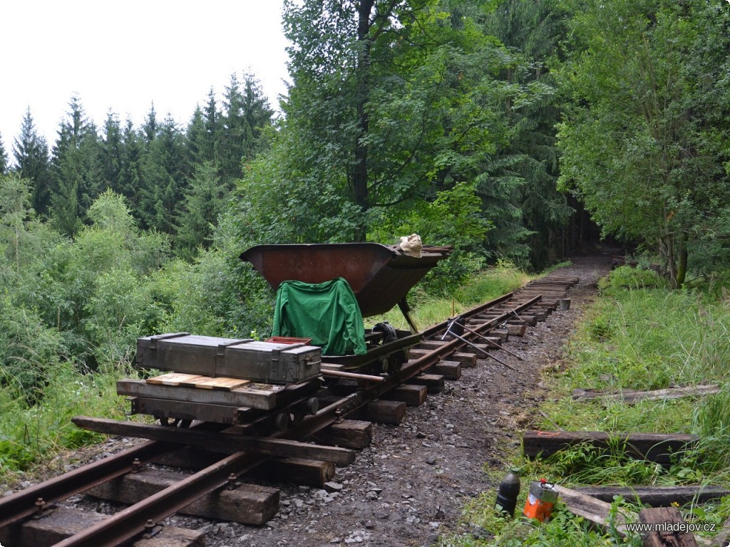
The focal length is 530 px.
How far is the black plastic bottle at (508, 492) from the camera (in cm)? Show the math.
Endpoints: (514, 468), (503, 512)
True size ≈ 31.3 cm
Size in pixels = √((514 - 503)² + (512 - 468)²) = 45 px
Depth = focal length × true size / size in pixels = 530 × 31.3 / 45 = 368.6 cm
